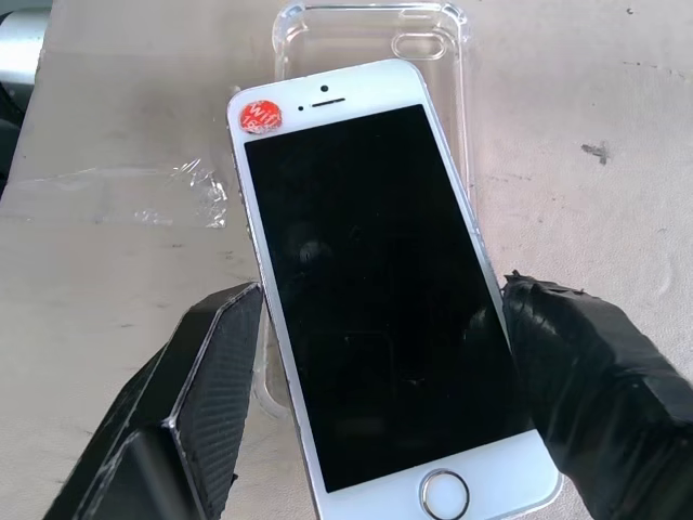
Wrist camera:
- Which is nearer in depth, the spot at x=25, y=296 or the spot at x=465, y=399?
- the spot at x=465, y=399
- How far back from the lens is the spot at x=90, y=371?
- 11.7 cm
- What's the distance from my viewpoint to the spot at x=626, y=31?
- 14.2 cm
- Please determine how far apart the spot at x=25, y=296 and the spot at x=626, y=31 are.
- 20.7 cm
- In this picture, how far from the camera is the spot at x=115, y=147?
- 13.2 cm
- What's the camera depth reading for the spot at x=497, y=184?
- 12.9 cm
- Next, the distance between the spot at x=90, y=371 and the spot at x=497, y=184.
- 12.9 cm
